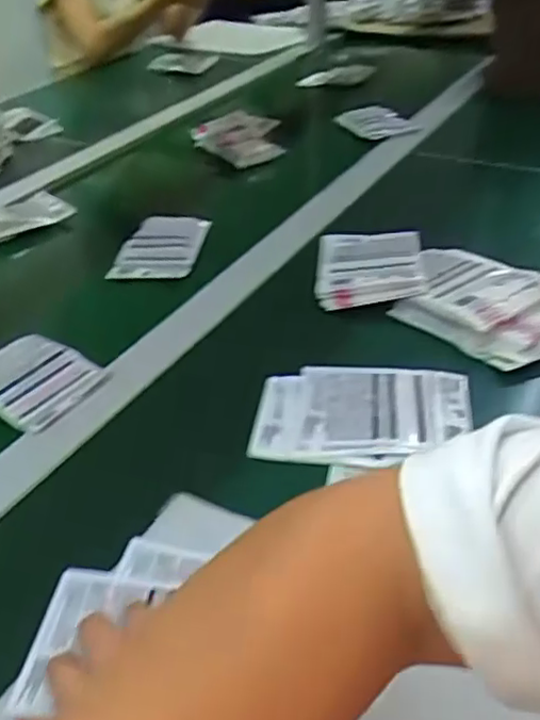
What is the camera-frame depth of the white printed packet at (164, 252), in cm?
84.8
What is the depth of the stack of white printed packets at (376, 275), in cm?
74.9
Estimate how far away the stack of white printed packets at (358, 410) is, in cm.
56.6
